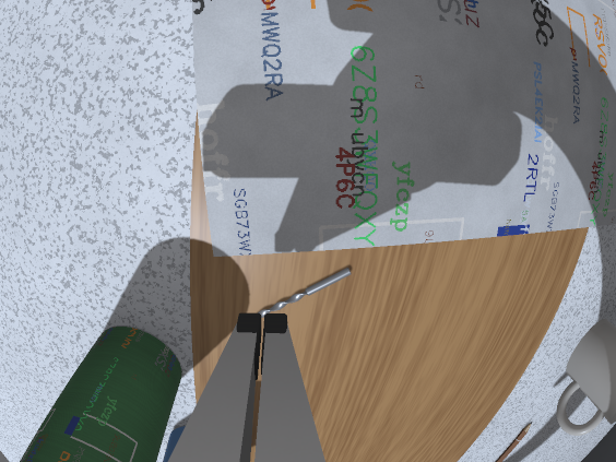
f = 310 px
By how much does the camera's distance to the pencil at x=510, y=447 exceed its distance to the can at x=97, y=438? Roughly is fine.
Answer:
16 centimetres
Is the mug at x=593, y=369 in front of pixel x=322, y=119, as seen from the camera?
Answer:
no
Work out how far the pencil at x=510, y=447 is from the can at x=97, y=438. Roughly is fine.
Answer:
38 centimetres
